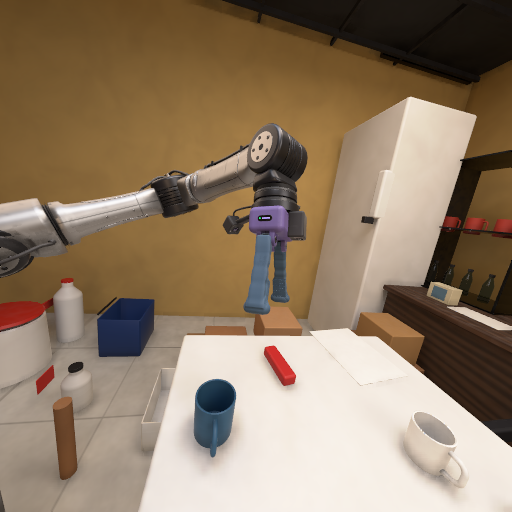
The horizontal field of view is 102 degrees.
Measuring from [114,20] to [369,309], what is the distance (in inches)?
122.43

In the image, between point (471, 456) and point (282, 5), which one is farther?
point (282, 5)

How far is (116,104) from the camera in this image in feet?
5.806

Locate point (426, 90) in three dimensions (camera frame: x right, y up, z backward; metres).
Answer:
(1.817, 1.763, -2.203)

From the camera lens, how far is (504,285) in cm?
125.9

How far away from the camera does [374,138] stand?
5.451 feet

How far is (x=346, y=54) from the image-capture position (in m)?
1.989

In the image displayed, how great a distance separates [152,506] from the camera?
348 mm

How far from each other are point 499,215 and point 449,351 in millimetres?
1702

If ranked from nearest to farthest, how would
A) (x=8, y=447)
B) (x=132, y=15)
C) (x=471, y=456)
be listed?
(x=471, y=456)
(x=8, y=447)
(x=132, y=15)

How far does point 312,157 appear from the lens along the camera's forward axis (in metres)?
2.159

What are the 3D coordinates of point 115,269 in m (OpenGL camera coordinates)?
(-1.413, -0.136, -2.079)

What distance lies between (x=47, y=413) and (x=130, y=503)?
0.726m

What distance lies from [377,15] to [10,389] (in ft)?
12.484

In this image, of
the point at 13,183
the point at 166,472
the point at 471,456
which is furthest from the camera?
the point at 13,183

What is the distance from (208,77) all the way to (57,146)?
1.432 meters

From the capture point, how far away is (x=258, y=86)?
6.309 ft

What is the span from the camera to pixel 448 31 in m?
1.780

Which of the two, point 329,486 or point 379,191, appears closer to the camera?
point 329,486

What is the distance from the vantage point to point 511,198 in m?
1.897

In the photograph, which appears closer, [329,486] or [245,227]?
[329,486]

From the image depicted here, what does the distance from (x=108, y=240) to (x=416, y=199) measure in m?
2.695

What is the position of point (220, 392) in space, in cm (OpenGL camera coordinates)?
(-8.7, -33.4, -50.6)
